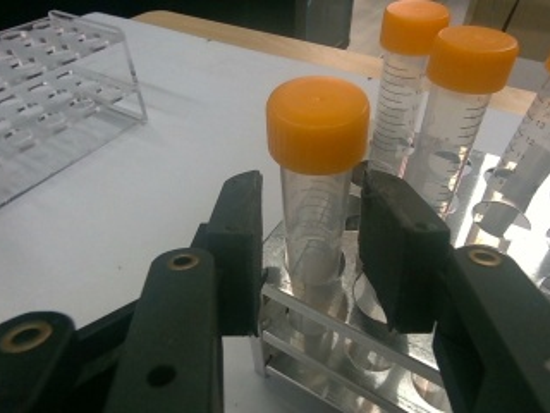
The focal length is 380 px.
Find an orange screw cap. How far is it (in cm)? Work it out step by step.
Location: (473, 55)
Opposite edges: (434, 48), (510, 71)
Span in the image = sqrt((510 - 434)^2 + (71 - 48)^2) = 79 px
True span ≈ 2.0 cm
Depth = focal length * true span / span in the image = 380 * 2.0 / 79 = 9.6 cm
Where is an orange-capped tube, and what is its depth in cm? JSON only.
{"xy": [317, 110], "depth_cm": 7.1}
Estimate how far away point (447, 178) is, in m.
0.122
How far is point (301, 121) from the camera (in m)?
0.069
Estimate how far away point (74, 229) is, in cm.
22.3
